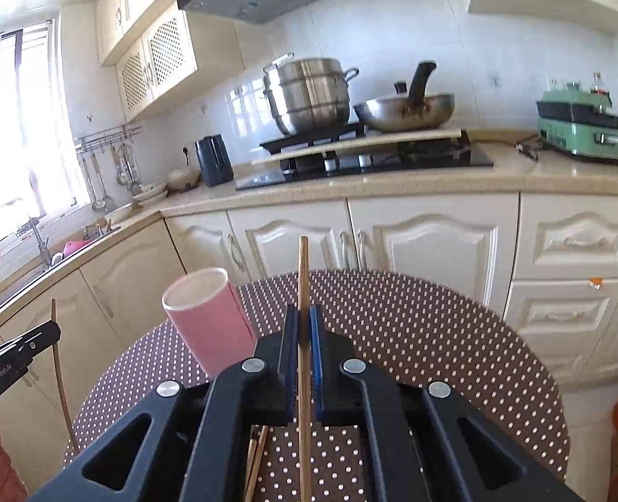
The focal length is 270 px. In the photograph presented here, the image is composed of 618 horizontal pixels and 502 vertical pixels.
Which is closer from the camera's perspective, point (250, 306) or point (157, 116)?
point (250, 306)

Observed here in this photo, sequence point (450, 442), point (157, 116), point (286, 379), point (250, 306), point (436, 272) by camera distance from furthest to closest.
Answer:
1. point (157, 116)
2. point (436, 272)
3. point (250, 306)
4. point (286, 379)
5. point (450, 442)

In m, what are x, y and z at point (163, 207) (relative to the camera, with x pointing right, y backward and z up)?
(-0.626, -1.054, 0.186)

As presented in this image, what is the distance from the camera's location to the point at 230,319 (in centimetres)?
26.8

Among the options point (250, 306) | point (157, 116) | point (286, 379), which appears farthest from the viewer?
point (157, 116)

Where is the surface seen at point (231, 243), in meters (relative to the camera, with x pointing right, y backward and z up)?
(-0.264, -0.905, 0.024)

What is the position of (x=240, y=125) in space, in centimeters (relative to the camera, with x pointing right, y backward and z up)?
(-36.8, -133.6, 67.7)

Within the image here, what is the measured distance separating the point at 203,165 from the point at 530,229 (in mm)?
1227

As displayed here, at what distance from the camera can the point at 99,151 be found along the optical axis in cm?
115.2

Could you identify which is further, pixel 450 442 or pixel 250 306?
pixel 250 306

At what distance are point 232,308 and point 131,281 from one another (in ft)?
2.92

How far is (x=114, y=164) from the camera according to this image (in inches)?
49.30

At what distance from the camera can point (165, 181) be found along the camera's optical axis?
1.45 metres

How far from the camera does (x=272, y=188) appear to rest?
29.90 inches

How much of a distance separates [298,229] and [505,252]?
538mm

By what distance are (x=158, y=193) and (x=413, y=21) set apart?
1.51 meters

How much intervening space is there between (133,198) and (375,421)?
162.1 cm

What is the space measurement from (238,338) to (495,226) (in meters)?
0.55

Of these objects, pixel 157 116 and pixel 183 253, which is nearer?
pixel 183 253

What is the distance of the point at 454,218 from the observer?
53.5 centimetres

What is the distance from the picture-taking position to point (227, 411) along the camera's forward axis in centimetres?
5.8

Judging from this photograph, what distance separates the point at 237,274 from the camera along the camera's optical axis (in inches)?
38.55

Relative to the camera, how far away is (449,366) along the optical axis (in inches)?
9.09
